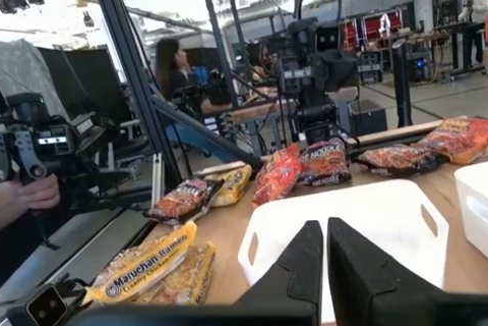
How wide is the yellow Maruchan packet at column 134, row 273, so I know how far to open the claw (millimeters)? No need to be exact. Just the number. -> 47
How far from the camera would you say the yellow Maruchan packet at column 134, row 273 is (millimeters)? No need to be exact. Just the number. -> 366
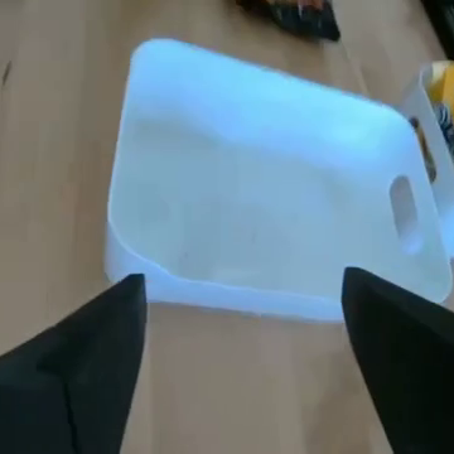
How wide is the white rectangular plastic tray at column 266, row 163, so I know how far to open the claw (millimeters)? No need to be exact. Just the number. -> 209
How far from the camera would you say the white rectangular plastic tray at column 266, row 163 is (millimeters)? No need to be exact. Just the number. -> 323
